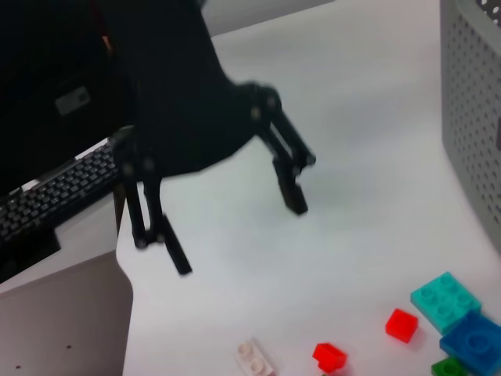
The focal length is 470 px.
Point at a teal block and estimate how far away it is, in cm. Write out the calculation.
Location: (444, 301)
Opposite edges: (427, 319), (463, 286)
Apparent span = √((463 − 427)² + (319 − 286)²) = 49 px
Actual span ≈ 3.2 cm
Distance = focal length × actual span / apparent span = 470 × 3.2 / 49 = 30.7 cm
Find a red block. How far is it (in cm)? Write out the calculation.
Location: (402, 324)
Opposite edges: (389, 319), (414, 331)
Apparent span = √((414 − 389)² + (331 − 319)²) = 28 px
Actual span ≈ 1.7 cm
Distance = focal length × actual span / apparent span = 470 × 1.7 / 28 = 28.5 cm
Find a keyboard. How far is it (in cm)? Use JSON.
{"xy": [39, 209], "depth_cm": 84.0}
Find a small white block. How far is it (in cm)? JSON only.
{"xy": [249, 356], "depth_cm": 32.6}
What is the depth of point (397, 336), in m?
0.305
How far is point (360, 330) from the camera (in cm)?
31.9
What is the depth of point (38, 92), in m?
0.702
